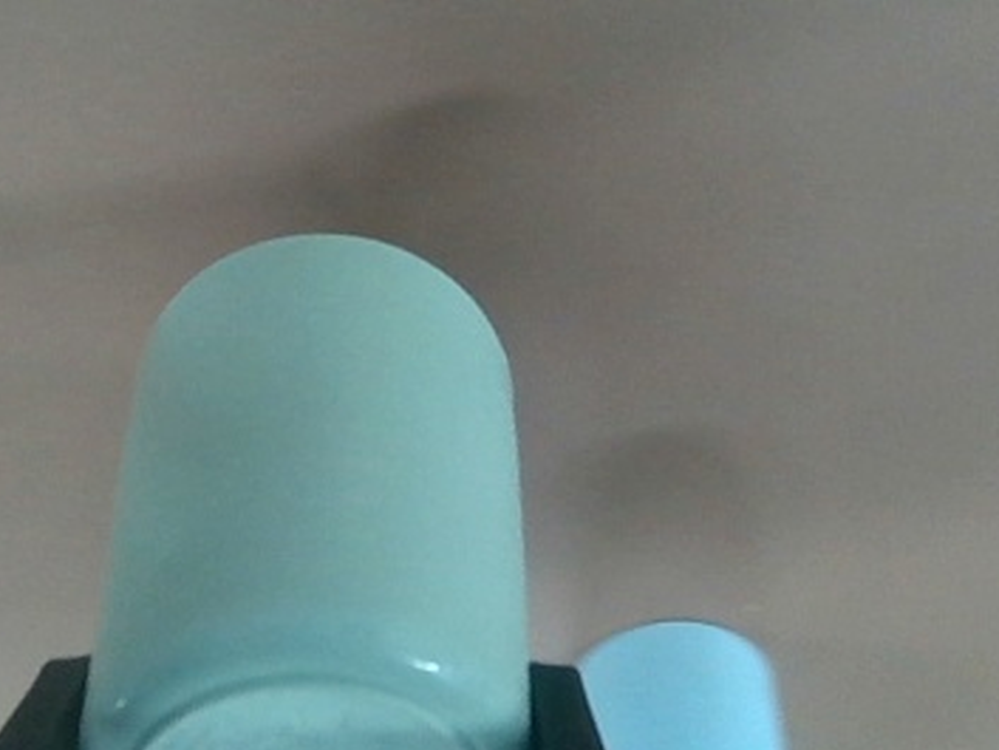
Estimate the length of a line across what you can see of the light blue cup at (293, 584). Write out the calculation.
Real span ≈ 5.6 cm
Endpoints: (108, 584), (524, 584)
Apparent span = 524 - 108 = 416 px
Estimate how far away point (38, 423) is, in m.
0.372
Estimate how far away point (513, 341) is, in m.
0.349
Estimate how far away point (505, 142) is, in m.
0.317
